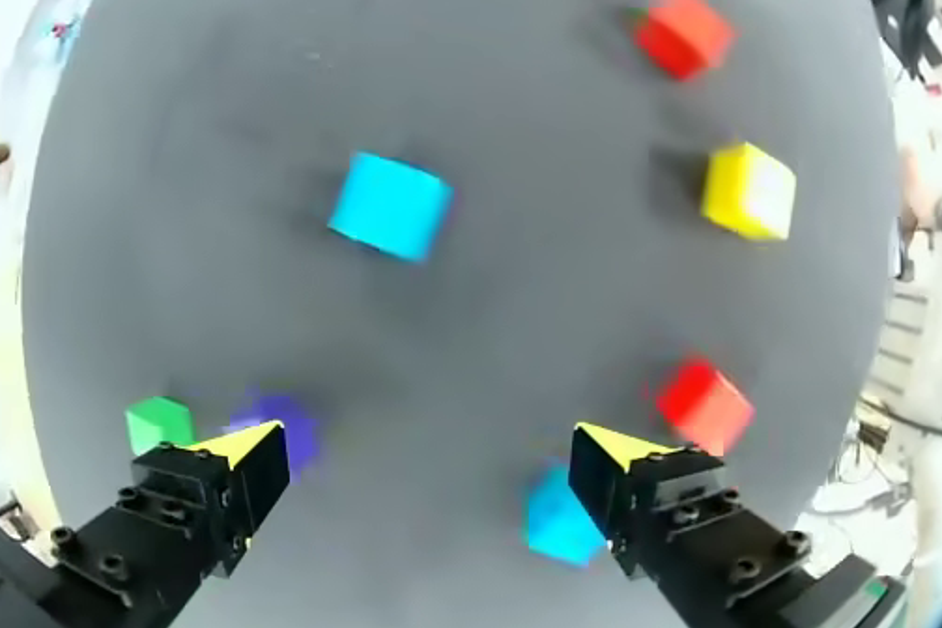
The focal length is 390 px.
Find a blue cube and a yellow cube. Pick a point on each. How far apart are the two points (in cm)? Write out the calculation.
Blue cube: pixel (391, 210), depth: about 13.4 cm
Yellow cube: pixel (752, 187), depth: about 11.3 cm
Offset across the image: about 14.1 cm
Depth offset = 13.4 - 11.3 = 2.1 cm
Total distance = sqrt(offset across the image^2 + depth offset^2) = sqrt(14.1^2 + 2.1^2) = 14.3 cm
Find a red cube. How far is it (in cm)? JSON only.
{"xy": [685, 34], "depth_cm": 11.0}
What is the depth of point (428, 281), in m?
0.166
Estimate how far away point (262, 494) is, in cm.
8.3
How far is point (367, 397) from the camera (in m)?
0.175
